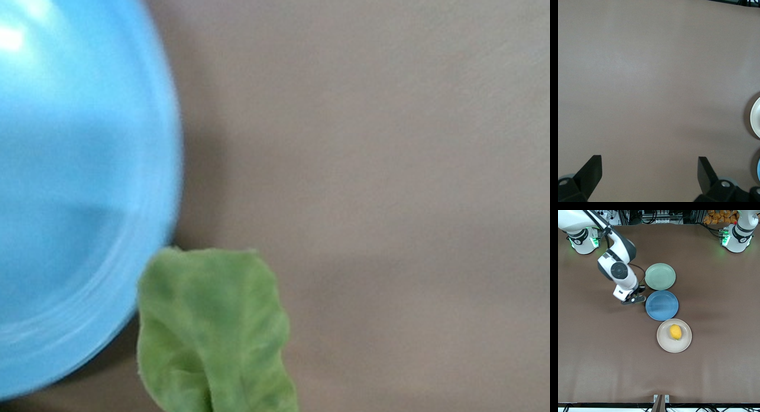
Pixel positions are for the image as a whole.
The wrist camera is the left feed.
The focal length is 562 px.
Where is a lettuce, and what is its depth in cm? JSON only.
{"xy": [219, 360], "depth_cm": 14.1}
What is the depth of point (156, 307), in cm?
14.4
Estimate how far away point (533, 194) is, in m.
0.209
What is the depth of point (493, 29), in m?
0.194
